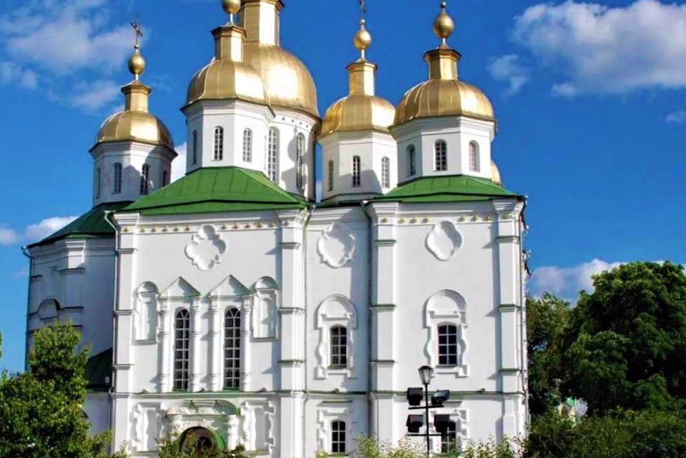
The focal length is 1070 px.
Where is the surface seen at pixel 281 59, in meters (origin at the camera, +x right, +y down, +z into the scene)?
(-2.42, -6.70, 42.35)

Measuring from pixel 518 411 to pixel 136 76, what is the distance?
21.3 meters

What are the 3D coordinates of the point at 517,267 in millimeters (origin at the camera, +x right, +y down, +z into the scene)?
(5422, 1192, 33396)

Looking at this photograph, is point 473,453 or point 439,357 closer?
point 473,453

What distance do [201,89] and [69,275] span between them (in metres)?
8.25

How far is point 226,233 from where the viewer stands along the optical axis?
113ft

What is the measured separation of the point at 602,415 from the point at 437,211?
10304 millimetres

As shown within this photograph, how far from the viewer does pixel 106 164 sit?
4202 centimetres

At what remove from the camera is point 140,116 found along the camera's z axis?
42.5 meters

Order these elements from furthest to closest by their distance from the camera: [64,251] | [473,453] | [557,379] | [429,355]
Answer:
[557,379] > [64,251] > [429,355] > [473,453]

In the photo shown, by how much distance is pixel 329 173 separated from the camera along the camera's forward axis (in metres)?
41.7

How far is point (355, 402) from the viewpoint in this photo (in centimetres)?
3327

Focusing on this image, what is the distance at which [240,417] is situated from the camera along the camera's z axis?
108ft

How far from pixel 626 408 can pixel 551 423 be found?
1488 centimetres

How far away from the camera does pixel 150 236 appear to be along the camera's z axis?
35.1 m

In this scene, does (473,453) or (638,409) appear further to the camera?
(638,409)

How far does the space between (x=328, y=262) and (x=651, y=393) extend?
12600 mm

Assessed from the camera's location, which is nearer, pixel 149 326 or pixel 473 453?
pixel 473 453

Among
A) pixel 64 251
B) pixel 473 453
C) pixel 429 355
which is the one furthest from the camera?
pixel 64 251

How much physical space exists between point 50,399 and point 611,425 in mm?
12994

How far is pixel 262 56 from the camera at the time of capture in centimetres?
4209

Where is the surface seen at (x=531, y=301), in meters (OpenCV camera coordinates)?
(9.55, 3.68, 54.23)

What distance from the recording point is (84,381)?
2301 centimetres
